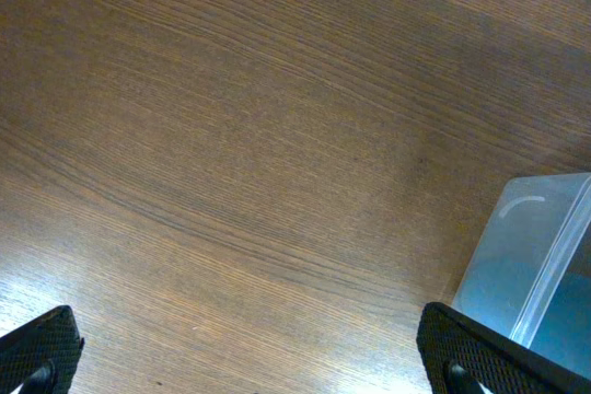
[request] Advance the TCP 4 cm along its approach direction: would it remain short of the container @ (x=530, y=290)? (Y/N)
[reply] Y.
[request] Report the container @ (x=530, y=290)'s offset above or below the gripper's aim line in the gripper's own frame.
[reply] 6.9 cm down.
